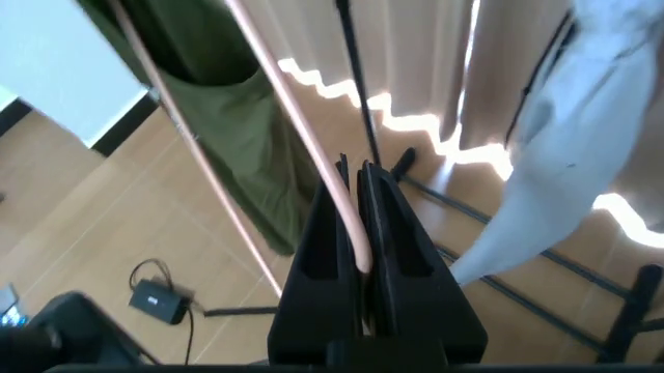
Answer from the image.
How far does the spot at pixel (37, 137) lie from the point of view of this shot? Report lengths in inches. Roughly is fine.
79
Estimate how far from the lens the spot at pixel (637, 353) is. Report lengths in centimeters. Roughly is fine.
79
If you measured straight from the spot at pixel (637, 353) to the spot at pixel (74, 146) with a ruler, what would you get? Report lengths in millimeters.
2482
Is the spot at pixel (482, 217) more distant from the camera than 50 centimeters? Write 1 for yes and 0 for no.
1
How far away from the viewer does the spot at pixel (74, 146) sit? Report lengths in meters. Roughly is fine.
1.89
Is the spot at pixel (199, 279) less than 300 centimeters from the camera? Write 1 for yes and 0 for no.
1
